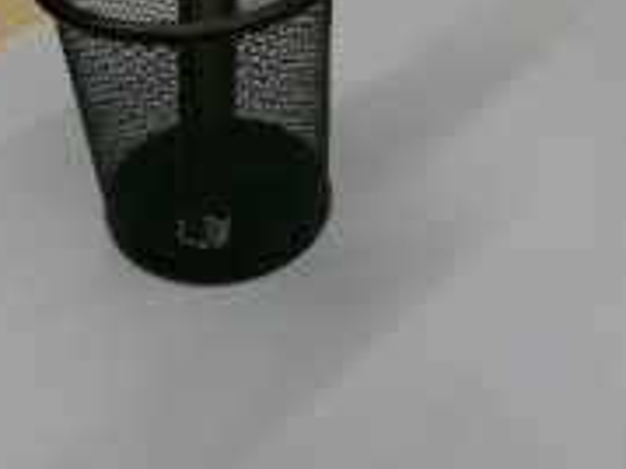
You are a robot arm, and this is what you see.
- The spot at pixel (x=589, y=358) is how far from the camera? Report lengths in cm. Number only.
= 23.8
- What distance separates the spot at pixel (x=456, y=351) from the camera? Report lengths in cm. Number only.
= 23.9
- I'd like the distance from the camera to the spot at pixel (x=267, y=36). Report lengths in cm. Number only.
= 19.4
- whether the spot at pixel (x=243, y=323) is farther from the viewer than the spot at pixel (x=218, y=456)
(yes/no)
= yes
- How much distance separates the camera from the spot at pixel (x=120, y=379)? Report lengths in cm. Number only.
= 22.9
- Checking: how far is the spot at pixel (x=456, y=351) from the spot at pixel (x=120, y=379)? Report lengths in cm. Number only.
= 10.5
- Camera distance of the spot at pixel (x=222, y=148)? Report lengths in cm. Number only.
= 21.6
